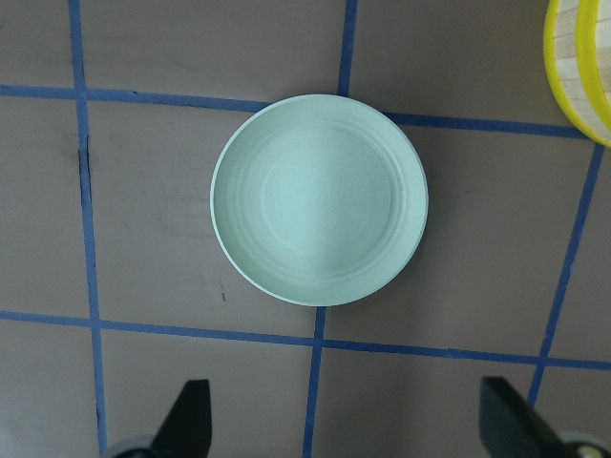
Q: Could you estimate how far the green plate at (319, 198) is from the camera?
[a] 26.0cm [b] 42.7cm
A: [b] 42.7cm
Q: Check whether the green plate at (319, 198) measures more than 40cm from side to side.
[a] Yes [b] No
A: [b] No
